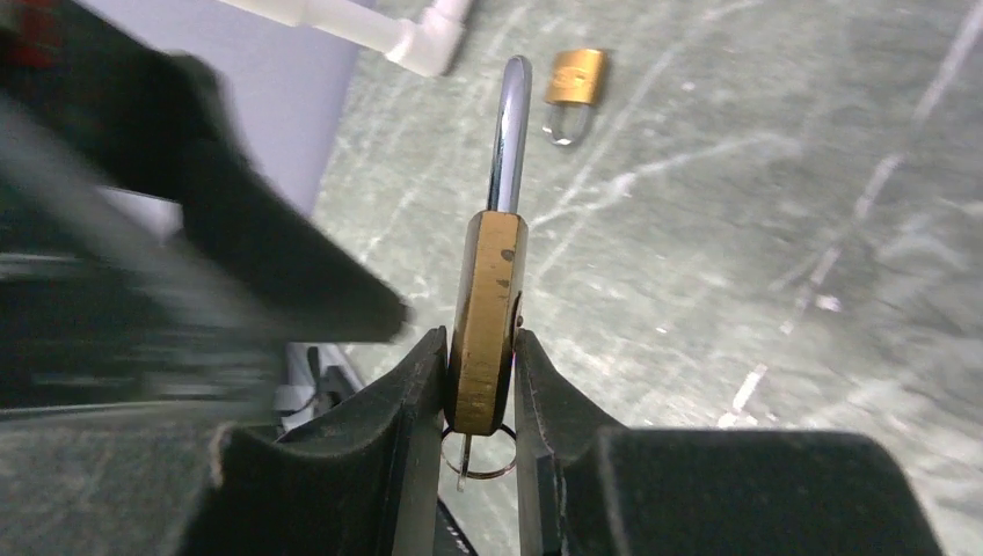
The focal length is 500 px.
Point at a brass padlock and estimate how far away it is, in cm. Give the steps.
Pixel: (579, 66)
Opposite edges: (560, 145), (584, 49)
Apparent span = √((584 − 560)² + (145 − 49)²) = 99 px
True span ≈ 5.8 cm
Distance from the camera = focal length × true span / apparent span = 500 × 5.8 / 99 = 29.3 cm
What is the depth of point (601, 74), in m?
0.298
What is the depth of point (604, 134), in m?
0.297
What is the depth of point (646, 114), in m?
0.278
